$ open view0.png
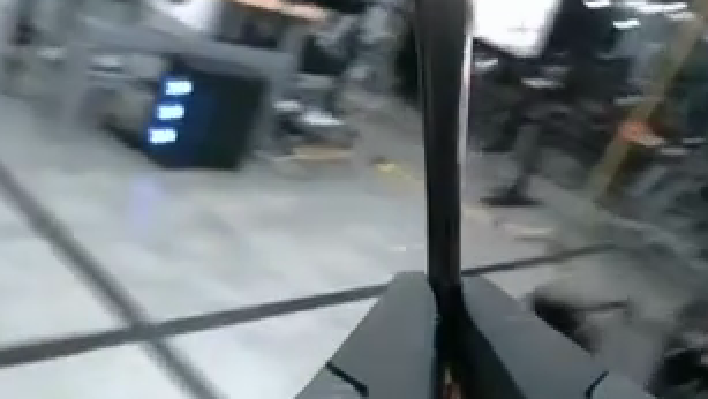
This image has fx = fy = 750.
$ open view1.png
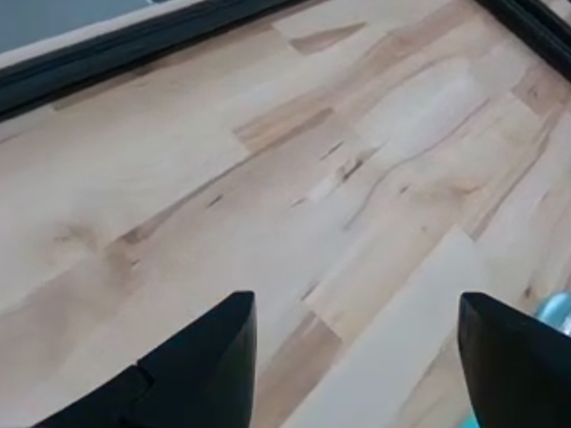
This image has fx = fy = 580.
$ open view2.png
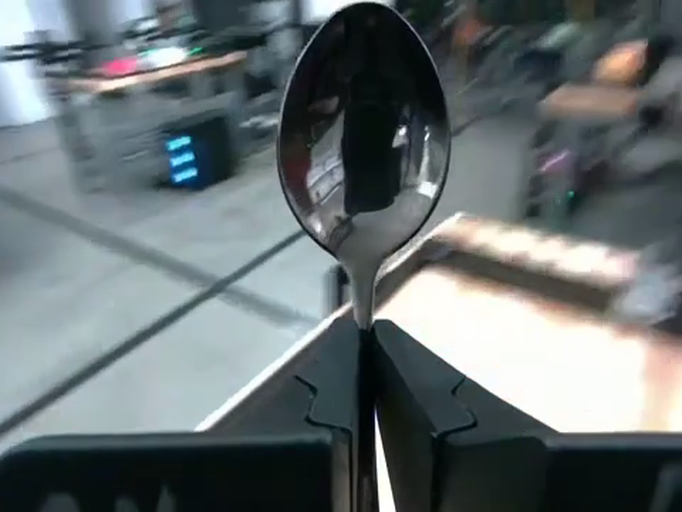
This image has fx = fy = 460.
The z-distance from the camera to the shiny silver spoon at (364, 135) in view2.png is 0.10 m.
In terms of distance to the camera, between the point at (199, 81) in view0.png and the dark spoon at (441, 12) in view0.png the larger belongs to the point at (199, 81) in view0.png.
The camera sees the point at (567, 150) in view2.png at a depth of 1.81 m.
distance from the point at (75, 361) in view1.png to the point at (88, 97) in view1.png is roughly 0.17 m
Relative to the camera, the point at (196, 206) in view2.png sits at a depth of 3.17 m.
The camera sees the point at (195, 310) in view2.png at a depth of 2.12 m.
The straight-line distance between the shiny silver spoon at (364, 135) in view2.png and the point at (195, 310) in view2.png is 2.14 m.
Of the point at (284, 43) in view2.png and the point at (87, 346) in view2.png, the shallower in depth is the point at (87, 346) in view2.png.
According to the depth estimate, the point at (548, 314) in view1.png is 0.39 m from the camera.
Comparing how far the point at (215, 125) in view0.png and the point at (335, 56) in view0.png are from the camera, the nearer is the point at (215, 125) in view0.png.
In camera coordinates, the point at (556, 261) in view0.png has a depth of 4.10 m.
